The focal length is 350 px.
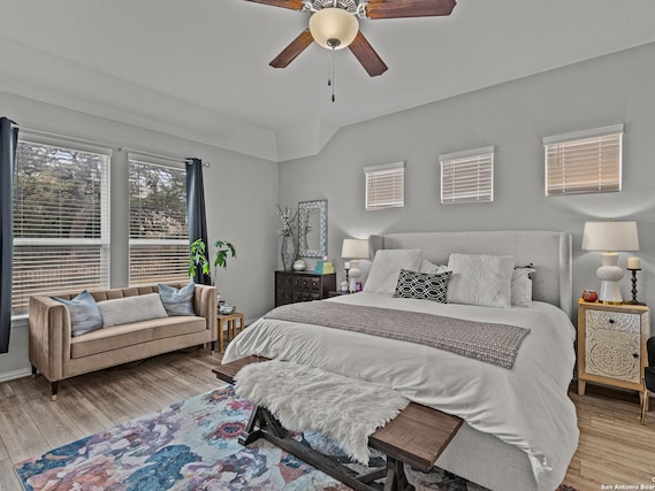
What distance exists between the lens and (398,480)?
1.64 meters

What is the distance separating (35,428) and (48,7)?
118 inches

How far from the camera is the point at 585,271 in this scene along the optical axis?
10.6 feet

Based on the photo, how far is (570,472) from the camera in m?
1.97

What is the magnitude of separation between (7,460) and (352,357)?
7.05 feet

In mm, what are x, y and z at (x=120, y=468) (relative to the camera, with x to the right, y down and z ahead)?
(-1191, 1286, 2056)

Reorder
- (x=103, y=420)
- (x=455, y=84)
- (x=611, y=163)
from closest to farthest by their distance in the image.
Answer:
(x=103, y=420), (x=611, y=163), (x=455, y=84)

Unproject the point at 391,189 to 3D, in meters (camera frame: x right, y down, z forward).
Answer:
(0.84, -0.73, 4.59)

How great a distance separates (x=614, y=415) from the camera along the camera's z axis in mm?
2629

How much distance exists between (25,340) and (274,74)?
3.57 metres

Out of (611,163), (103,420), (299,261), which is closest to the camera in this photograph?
(103,420)

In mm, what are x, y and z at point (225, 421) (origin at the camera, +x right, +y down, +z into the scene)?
(-740, 1276, 2574)

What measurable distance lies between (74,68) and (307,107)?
242 cm

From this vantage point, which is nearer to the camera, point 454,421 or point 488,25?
point 454,421

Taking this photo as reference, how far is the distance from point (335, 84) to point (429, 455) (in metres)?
3.54

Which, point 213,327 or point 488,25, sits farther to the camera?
point 213,327

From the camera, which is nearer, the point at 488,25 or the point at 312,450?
the point at 312,450

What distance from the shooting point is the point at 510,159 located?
3.68m

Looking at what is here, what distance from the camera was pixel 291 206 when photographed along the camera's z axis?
228 inches

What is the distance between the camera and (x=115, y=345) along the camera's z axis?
328 centimetres

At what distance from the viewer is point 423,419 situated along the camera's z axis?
171cm

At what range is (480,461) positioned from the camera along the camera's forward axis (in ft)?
5.65

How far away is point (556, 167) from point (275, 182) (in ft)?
13.1
